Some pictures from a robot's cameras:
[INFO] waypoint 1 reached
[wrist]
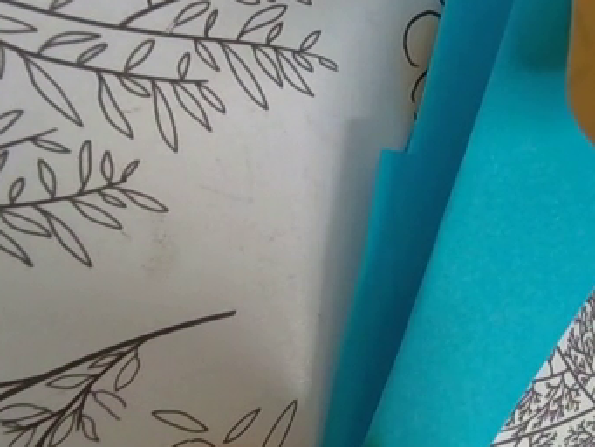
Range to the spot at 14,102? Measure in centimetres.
6.9
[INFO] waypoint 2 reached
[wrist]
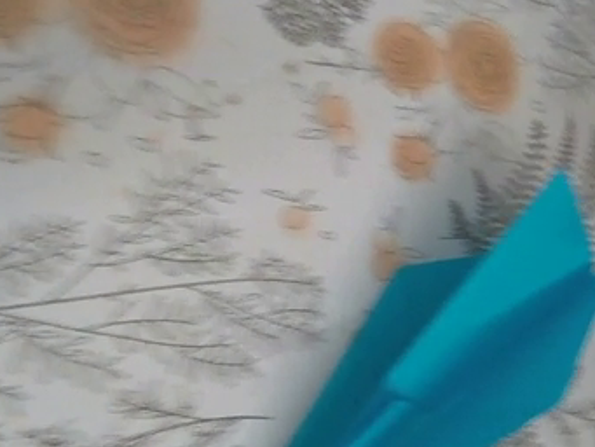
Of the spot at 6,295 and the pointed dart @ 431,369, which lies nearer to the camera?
spot at 6,295
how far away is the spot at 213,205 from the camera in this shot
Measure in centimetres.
22.9
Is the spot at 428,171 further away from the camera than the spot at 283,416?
yep
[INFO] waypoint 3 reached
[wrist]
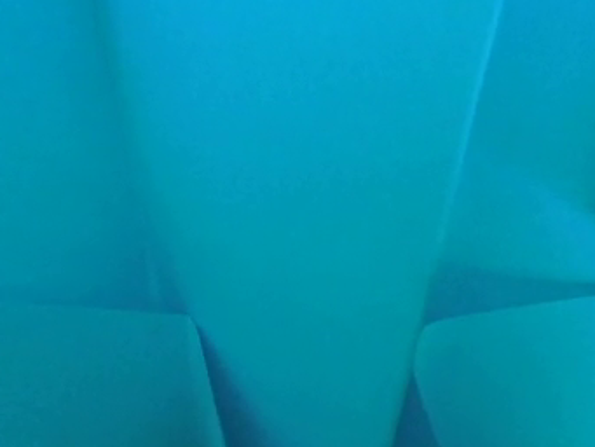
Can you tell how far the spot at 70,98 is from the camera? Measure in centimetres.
8.2
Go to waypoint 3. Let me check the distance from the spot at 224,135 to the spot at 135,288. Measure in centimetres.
2.3
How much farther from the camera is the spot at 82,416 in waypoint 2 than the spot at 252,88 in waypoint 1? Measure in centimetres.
12.4
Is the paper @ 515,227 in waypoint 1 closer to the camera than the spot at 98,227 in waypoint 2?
yep
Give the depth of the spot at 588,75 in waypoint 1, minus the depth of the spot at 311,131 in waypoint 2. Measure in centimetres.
-18.4
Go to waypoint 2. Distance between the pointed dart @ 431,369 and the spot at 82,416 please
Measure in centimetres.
11.3
